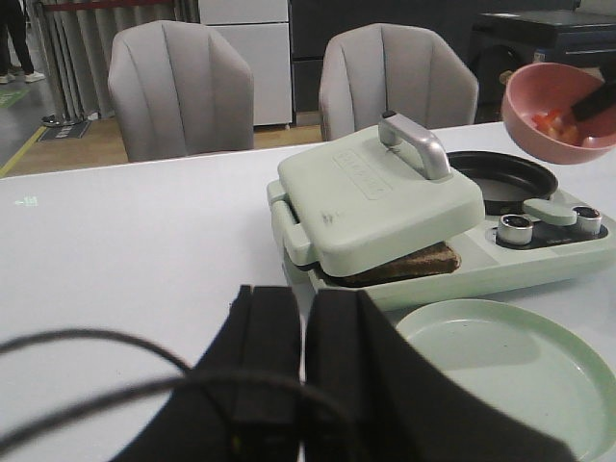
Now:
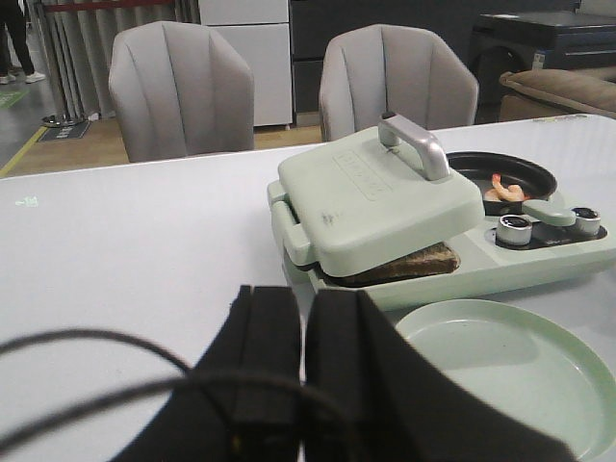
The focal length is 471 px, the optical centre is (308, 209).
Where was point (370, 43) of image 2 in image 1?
[370, 42]
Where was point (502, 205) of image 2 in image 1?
[503, 204]
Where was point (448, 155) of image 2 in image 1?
[448, 154]
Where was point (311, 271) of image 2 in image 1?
[311, 271]
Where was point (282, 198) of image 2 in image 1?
[282, 198]
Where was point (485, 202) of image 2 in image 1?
[486, 201]
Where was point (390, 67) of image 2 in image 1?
[390, 67]
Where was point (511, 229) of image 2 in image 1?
[512, 229]
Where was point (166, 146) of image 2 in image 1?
[166, 146]
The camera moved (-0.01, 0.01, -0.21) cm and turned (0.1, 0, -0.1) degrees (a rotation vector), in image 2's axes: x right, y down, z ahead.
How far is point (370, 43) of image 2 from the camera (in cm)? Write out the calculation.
Same point in image 1: (370, 42)
Lens distortion: small
With the camera's turn undone = (370, 42) rotated by (-0.1, 0, 0.1) degrees = (370, 43)
Shift in x = 370 - 370 = 0 px, too small to triangulate
Depth by eye ≈ 143.3 cm
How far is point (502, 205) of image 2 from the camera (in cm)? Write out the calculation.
Same point in image 1: (503, 204)
Lens distortion: small
With the camera's turn undone = (503, 204) rotated by (-0.1, 0, 0.1) degrees = (503, 205)
Shift in x = 503 - 502 = 1 px, too small to triangulate
Depth by eye ≈ 54.6 cm
